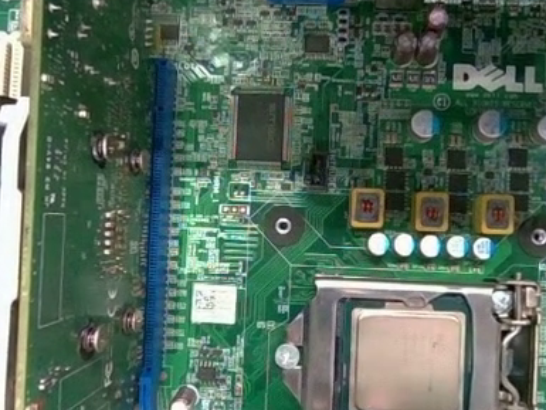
which is deeper the spot at pixel 58,100 or the spot at pixel 204,251
the spot at pixel 204,251

Which is further off, the spot at pixel 125,196 or the spot at pixel 275,117?
the spot at pixel 275,117

I need to know: is the spot at pixel 545,50 over 70 millimeters from the camera? (Y/N)
Y

Distance, the spot at pixel 204,251 to the spot at pixel 275,117? Give it in millimeters.
46 millimeters

